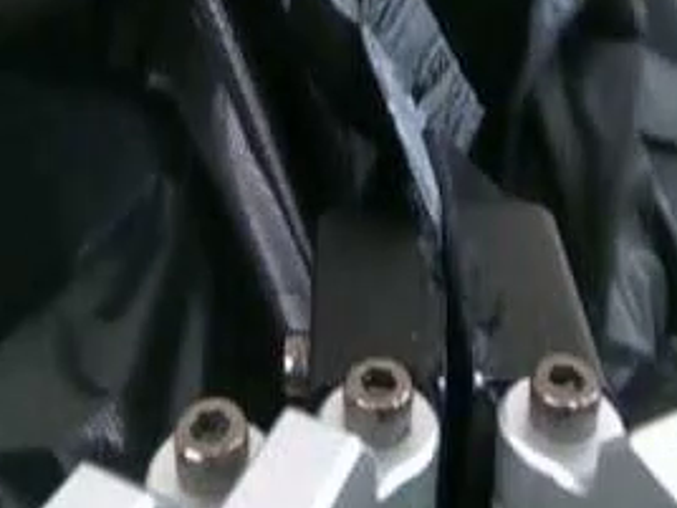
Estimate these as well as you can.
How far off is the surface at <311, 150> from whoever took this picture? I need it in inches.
5.7 inches
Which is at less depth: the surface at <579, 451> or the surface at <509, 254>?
The surface at <579, 451>
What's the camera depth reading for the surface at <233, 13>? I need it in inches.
5.8 inches
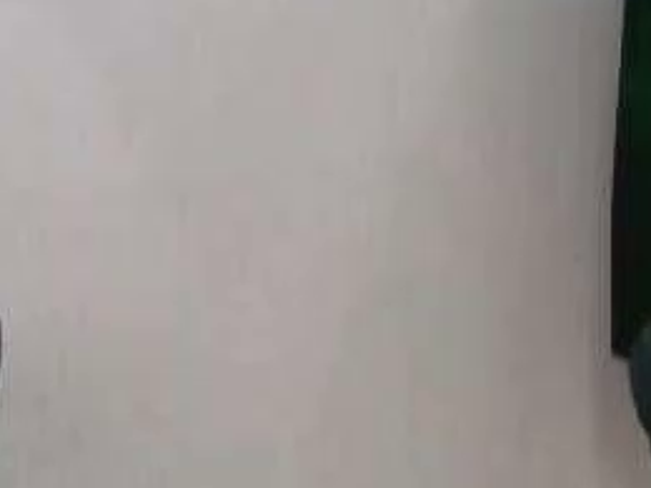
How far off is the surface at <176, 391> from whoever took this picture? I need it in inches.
21.3 inches
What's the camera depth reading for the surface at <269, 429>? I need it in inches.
21.5 inches
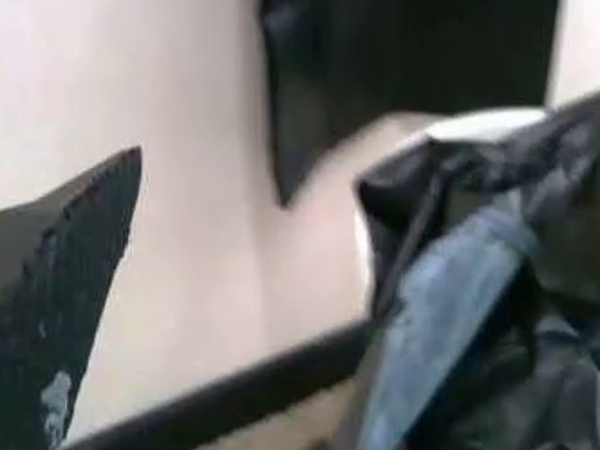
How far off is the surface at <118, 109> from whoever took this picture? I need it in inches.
17.1 inches
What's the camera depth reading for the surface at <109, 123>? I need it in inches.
17.1 inches
